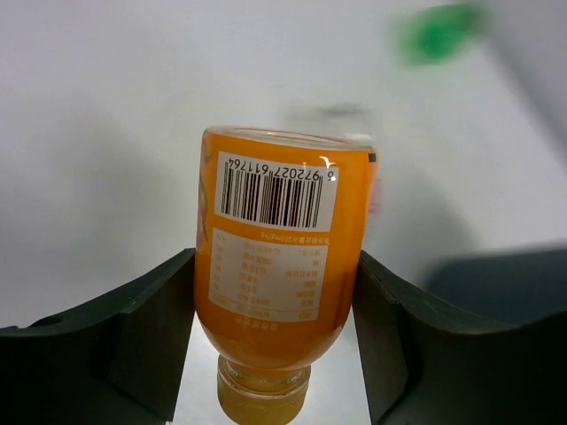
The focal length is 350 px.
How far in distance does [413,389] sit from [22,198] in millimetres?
265

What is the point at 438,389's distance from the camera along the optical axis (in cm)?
6.4

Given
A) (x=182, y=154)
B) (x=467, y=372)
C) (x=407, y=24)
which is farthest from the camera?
(x=407, y=24)

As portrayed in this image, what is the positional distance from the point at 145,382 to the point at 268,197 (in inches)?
2.34

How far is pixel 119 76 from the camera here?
27.3cm

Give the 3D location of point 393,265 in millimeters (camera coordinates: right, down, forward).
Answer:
(111, 54, 361)

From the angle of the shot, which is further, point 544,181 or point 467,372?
point 544,181

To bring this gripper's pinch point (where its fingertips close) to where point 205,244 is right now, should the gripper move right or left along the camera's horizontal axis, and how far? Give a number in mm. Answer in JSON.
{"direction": "left", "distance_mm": 19}

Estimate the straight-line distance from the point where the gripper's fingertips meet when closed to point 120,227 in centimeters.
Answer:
15.8

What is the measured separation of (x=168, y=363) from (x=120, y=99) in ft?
0.758

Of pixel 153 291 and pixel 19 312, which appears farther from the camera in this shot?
pixel 19 312

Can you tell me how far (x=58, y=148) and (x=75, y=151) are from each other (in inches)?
0.44

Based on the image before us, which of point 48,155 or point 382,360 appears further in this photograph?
point 48,155

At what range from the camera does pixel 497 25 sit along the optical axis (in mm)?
521

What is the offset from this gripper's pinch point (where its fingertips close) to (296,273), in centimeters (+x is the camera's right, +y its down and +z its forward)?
(0.9, -0.1, -4.7)

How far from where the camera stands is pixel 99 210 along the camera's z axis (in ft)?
0.826

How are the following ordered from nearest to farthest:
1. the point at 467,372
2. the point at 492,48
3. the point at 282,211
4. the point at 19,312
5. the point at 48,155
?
1. the point at 467,372
2. the point at 282,211
3. the point at 19,312
4. the point at 48,155
5. the point at 492,48

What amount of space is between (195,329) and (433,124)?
356 mm

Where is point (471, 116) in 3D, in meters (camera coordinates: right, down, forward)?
(0.247, -0.129, 0.460)

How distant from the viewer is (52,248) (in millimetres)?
236

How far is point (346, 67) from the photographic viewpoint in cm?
37.6

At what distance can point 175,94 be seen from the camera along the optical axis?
0.950 ft

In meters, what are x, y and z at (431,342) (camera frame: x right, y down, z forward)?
(0.027, 0.024, 0.064)

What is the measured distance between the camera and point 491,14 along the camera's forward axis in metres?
0.515

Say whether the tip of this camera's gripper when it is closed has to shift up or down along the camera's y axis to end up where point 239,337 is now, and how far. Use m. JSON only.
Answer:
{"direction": "down", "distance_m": 0.020}

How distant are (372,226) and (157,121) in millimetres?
225

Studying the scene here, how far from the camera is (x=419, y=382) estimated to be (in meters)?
0.070
